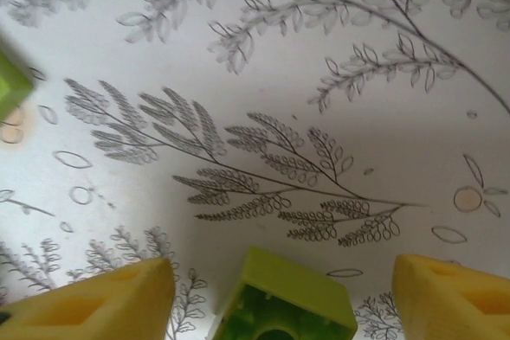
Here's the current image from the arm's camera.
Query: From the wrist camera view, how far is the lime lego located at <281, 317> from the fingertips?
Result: Looks like 1.1 centimetres.
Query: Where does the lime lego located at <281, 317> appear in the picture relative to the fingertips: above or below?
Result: In the picture, the lime lego located at <281, 317> is below the fingertips.
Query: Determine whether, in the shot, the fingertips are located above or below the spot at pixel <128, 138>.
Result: The fingertips appear below the spot at pixel <128, 138> in the shot.
